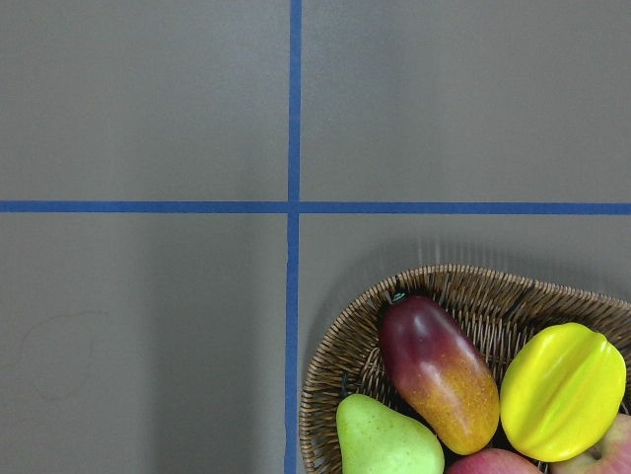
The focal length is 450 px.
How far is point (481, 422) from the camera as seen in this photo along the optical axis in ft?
1.04

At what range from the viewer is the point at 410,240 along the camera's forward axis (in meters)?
0.39

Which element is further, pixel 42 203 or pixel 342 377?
pixel 42 203

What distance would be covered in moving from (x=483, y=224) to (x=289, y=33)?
0.24 meters

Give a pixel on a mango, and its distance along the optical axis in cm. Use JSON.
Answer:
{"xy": [440, 375], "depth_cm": 31.6}

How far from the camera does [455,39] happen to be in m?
0.40

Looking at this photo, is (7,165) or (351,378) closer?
(351,378)

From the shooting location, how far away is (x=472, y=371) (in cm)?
31.8

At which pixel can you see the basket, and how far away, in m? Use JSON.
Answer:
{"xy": [463, 280], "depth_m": 0.351}

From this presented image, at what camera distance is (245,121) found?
15.65 inches

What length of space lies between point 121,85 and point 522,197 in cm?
36.3

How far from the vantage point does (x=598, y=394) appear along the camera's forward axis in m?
0.32

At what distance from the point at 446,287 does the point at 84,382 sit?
309 millimetres

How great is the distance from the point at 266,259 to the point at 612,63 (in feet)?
1.15

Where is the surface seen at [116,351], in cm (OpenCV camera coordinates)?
(-16.8, 9.7, 38.3)

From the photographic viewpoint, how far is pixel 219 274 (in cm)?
38.8

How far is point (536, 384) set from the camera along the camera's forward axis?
0.33m

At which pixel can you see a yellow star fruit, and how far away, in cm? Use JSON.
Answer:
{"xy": [562, 390], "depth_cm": 31.6}

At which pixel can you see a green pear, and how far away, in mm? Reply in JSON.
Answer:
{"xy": [381, 439], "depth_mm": 317}

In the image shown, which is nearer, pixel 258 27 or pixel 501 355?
pixel 501 355

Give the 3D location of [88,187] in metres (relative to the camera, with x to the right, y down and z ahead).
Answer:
(-0.197, -0.042, 0.394)
